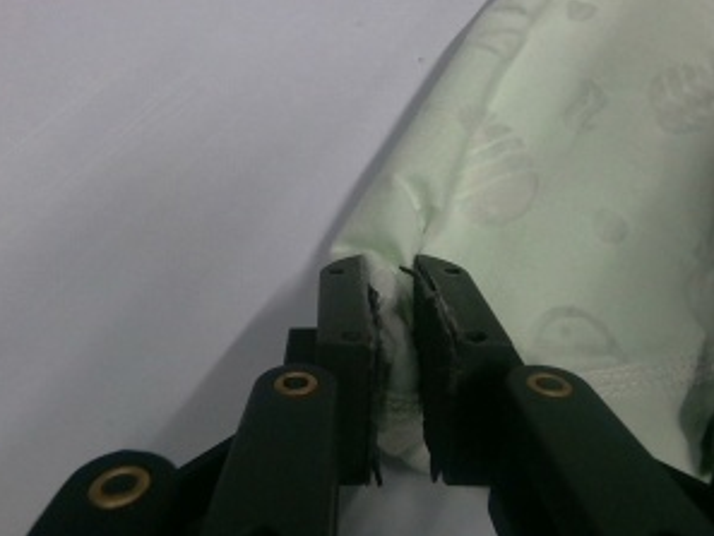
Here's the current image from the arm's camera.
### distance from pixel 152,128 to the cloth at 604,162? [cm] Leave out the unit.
10.7

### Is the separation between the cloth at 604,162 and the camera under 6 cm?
No

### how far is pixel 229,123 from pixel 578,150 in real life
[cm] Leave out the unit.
8.4

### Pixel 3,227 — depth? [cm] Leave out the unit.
11.2

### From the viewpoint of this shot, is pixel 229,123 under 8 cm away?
No

